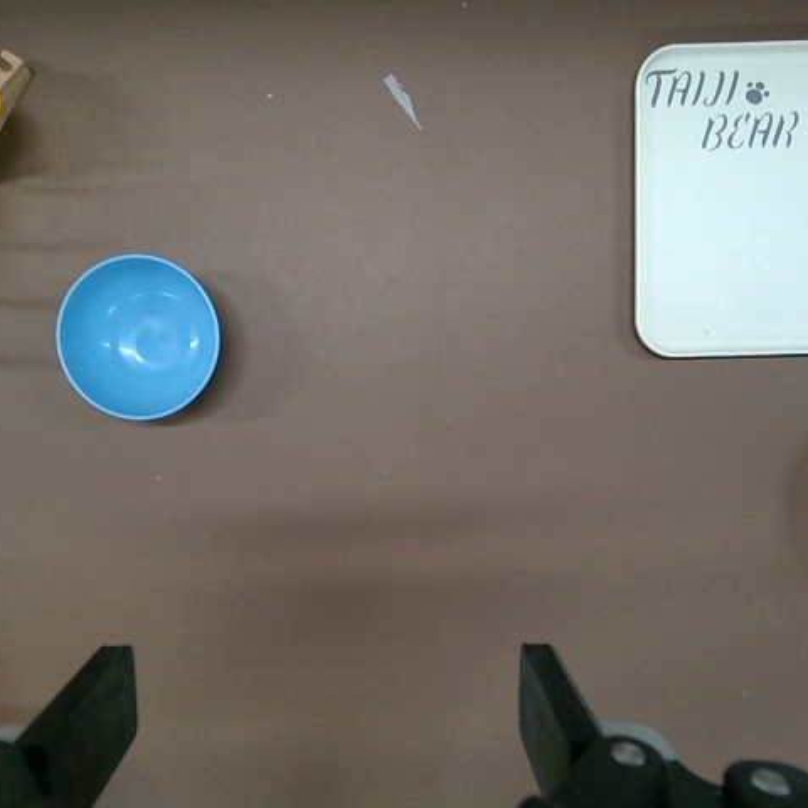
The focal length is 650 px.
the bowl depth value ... 57 cm
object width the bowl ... 13 cm
